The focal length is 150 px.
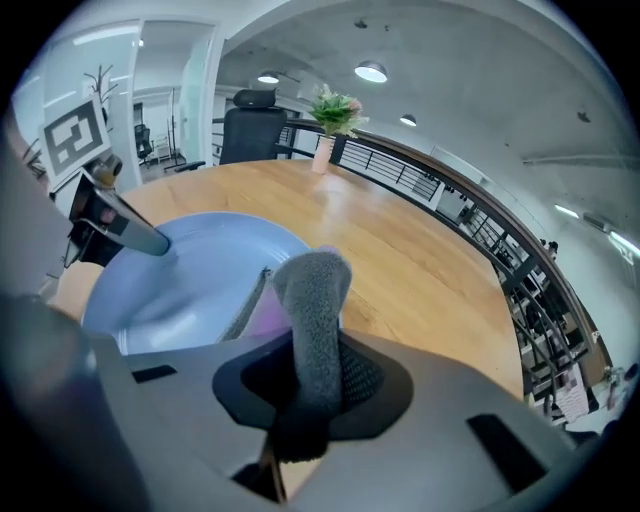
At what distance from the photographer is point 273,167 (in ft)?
1.553

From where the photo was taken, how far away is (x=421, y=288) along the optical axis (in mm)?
220

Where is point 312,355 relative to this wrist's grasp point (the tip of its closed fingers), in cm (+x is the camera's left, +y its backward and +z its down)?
(-0.3, 2.6, 0.8)

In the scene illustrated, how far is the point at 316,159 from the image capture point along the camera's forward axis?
0.511m

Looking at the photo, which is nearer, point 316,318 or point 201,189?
point 316,318

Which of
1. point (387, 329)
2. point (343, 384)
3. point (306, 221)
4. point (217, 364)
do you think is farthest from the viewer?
point (306, 221)

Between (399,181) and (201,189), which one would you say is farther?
(399,181)

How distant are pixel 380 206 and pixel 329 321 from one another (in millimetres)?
431

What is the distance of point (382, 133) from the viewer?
3748 mm

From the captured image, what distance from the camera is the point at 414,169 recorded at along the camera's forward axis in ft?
13.338

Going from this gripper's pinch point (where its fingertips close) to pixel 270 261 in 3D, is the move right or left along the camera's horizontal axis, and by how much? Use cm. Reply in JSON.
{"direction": "left", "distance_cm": 5.1}

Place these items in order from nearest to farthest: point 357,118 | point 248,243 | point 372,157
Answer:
point 248,243
point 357,118
point 372,157

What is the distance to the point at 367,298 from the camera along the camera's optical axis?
183mm

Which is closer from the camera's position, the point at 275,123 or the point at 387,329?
the point at 387,329

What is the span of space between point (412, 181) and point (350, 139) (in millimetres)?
4945

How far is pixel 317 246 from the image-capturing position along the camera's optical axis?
0.230 m

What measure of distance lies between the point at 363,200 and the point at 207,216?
0.398 m

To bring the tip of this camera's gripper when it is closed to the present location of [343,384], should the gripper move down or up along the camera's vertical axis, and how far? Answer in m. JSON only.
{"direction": "down", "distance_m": 0.031}

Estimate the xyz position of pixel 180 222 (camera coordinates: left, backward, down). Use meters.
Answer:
(0.180, -0.152, -0.040)

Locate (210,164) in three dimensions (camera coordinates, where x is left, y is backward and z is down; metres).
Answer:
(1.711, -1.855, -1.393)

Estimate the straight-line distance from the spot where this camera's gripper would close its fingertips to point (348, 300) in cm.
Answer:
8.0

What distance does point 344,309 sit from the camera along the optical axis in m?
0.165

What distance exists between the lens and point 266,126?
2.642 ft

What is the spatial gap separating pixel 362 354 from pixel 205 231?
219 mm

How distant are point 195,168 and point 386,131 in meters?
5.141

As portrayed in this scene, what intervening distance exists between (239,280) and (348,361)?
13.6 centimetres

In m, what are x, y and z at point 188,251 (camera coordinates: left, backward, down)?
(0.165, -0.155, -0.002)
